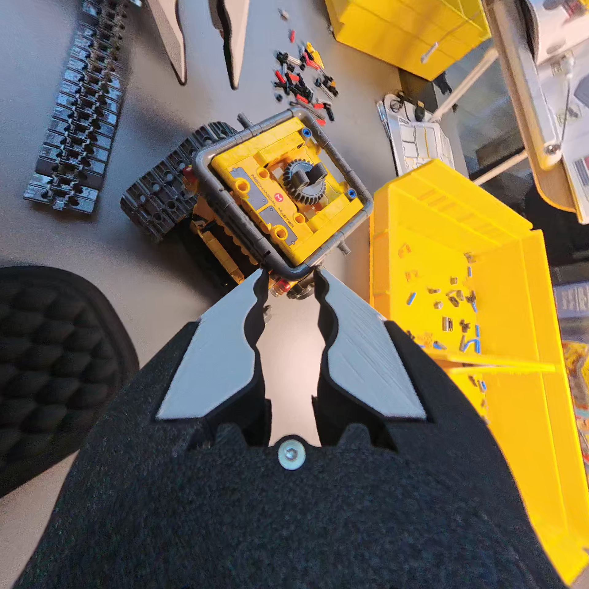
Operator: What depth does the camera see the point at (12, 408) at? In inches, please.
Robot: It's about 5.7 in away.
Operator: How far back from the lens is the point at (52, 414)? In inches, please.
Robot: Approximately 6.0 in.
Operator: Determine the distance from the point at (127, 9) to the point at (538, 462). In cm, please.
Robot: About 72.6 cm apart.
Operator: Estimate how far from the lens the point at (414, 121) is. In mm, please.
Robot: Depth: 449 mm.
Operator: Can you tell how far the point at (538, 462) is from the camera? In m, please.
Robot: The point at (538, 462) sits about 0.351 m away.
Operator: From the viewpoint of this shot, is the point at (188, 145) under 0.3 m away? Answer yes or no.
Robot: Yes.
